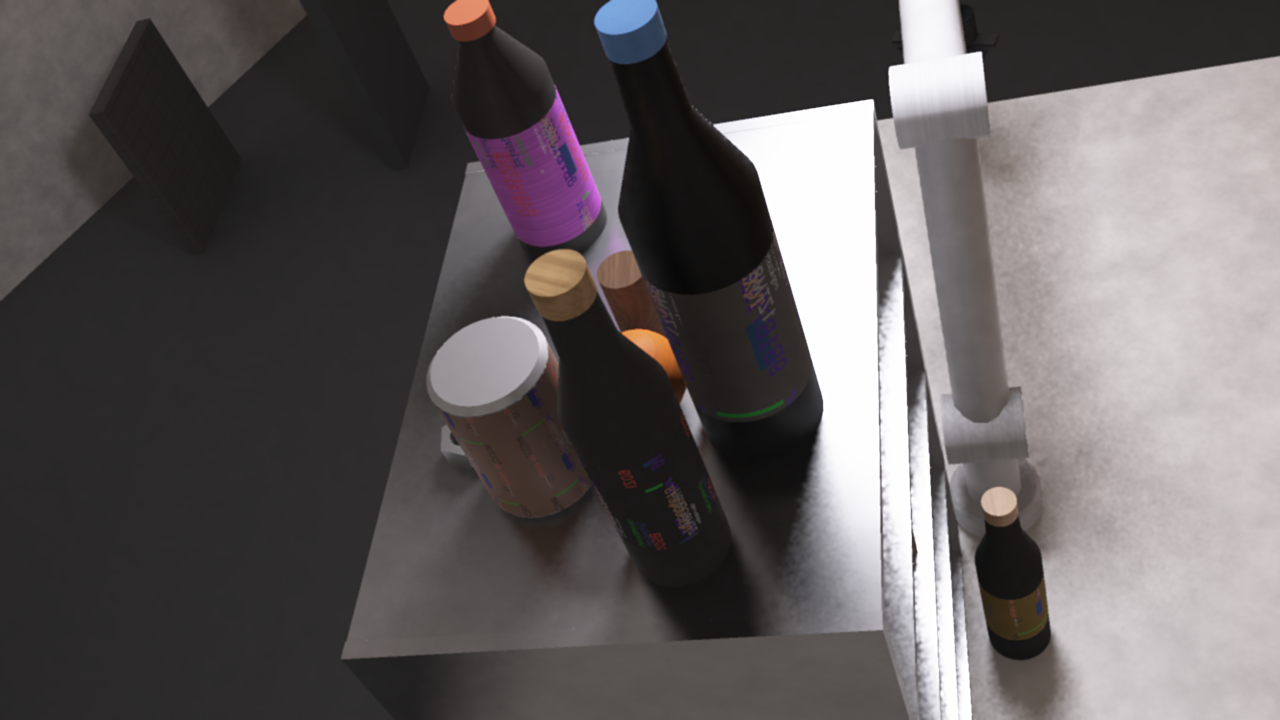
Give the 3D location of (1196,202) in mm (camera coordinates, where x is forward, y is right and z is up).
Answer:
(1669, 666, 188)

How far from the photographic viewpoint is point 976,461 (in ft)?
4.50

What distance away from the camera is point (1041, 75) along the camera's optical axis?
2976mm

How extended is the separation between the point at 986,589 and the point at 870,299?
1.617 ft

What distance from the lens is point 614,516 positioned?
755mm

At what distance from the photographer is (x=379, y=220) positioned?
328.9cm

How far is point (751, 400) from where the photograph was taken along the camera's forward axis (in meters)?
0.79

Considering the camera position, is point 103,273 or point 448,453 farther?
point 103,273

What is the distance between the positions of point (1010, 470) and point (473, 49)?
76.4cm

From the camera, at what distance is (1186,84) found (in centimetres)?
180.1

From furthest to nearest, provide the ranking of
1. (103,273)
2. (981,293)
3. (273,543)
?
1. (103,273)
2. (273,543)
3. (981,293)

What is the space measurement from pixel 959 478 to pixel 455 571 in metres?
0.77

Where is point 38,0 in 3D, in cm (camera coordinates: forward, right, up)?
(335.9, -144.9, 86.6)

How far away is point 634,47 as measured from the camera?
0.64 meters

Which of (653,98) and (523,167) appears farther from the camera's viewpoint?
(523,167)

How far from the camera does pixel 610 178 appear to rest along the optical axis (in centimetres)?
104.3

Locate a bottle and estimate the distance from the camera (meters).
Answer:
[1011,580], 1.254 meters

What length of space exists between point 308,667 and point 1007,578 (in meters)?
1.60
